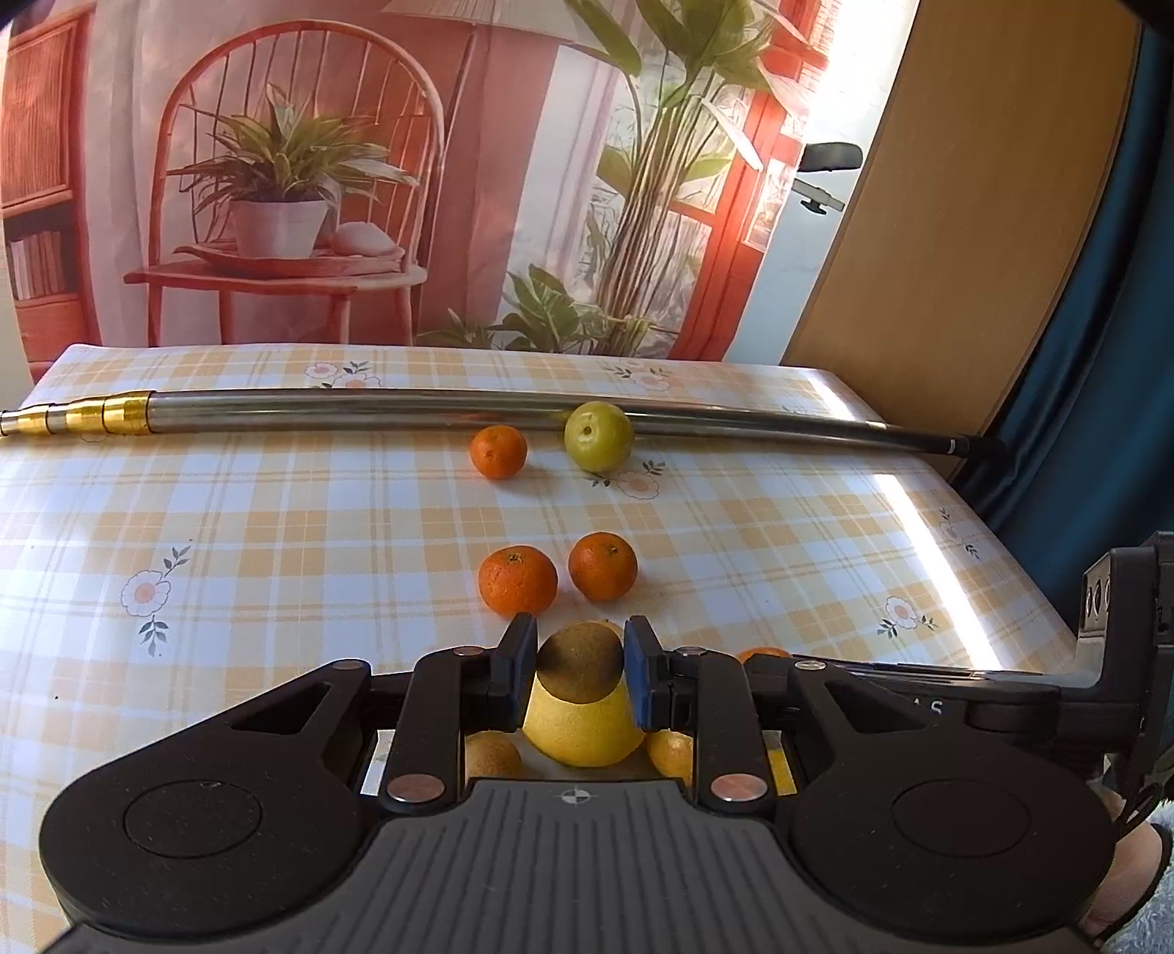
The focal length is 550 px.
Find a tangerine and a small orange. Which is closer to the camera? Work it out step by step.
Tangerine: at (495, 448), depth ≈ 33.7 cm
Small orange: at (601, 564), depth ≈ 28.5 cm
Depths: 28.5 < 33.7
Closer to the camera: small orange
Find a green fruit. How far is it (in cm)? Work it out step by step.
Location: (596, 435)
Edge pixels: (573, 411), (623, 461)
Size in pixels = √((623 - 573)² + (461 - 411)²) = 71 px
Real size ≈ 4.7 cm
Distance from the camera = focal length × real size / size in pixels = 550 × 4.7 / 71 = 36.4 cm
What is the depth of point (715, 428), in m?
0.441
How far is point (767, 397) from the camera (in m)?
0.553
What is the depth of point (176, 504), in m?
0.267
